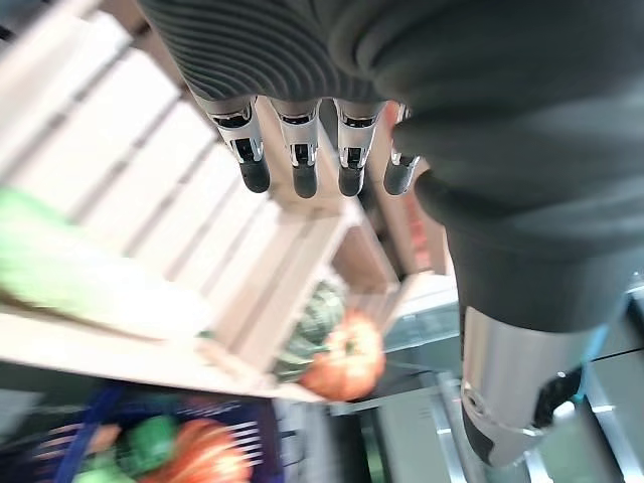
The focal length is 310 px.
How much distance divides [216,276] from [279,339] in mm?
157

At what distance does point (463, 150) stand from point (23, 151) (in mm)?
425

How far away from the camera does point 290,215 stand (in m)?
0.62

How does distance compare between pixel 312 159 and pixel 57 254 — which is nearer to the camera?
pixel 312 159

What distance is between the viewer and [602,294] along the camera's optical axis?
0.174 feet

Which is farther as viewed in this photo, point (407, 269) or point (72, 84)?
point (407, 269)

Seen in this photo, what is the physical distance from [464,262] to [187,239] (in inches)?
19.31

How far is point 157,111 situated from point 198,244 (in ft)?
0.63

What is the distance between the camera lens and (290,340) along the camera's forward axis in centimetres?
52.5

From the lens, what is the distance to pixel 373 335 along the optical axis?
78.5cm

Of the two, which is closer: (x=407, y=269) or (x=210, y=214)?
(x=210, y=214)

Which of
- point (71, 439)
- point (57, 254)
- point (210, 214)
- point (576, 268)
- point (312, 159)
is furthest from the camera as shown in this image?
point (210, 214)

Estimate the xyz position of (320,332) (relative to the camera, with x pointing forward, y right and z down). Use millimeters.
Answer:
(549, -11, 124)

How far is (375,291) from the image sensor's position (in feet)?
3.07

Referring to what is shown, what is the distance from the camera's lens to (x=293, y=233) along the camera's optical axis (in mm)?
599

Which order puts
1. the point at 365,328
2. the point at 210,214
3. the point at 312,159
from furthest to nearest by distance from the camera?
the point at 365,328
the point at 210,214
the point at 312,159

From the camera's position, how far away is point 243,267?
588 mm

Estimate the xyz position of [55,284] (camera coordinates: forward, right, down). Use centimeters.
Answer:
(30.4, -25.8, 2.2)

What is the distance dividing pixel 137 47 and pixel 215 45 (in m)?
0.41

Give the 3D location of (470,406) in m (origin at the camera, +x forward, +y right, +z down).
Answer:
(0.094, 0.042, 0.043)

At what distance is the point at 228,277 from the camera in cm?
57.0

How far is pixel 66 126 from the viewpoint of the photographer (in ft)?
1.09

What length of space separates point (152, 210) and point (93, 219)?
0.07m
